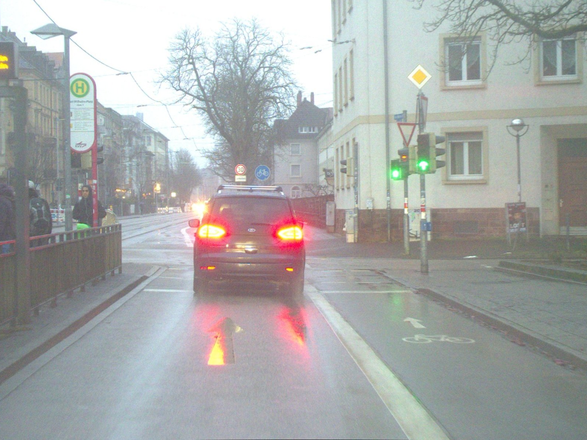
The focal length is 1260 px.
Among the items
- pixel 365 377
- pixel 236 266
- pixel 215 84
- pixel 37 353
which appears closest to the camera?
pixel 365 377

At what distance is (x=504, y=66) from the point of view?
3947 cm

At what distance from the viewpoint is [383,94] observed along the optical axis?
40.8m

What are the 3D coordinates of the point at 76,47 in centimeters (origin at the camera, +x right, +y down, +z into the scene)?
(-327, -259, 1893)

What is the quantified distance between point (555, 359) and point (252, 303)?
796 centimetres

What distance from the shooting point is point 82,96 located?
72.1ft

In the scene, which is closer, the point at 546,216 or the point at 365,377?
the point at 365,377

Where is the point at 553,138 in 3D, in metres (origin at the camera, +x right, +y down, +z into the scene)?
(8.08, -2.51, 38.98)

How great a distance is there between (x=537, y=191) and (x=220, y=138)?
103 feet

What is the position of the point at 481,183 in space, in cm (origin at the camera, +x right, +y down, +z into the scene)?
(595, -116, 3978)

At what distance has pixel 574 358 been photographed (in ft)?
39.4

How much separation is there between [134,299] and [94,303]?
190cm

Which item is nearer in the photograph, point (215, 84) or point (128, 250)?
point (128, 250)

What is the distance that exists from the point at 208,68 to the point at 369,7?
28.0 metres

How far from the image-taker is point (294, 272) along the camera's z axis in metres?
19.8

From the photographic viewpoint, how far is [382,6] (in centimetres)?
4078

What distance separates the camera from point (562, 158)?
39193 millimetres

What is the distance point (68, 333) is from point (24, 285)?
2.31 feet

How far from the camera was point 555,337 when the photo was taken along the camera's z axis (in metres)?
13.3

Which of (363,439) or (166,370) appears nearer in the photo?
(363,439)

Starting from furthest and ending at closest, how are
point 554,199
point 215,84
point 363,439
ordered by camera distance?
1. point 215,84
2. point 554,199
3. point 363,439

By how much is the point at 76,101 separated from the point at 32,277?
17.5 feet

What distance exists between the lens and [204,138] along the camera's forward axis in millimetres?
68158
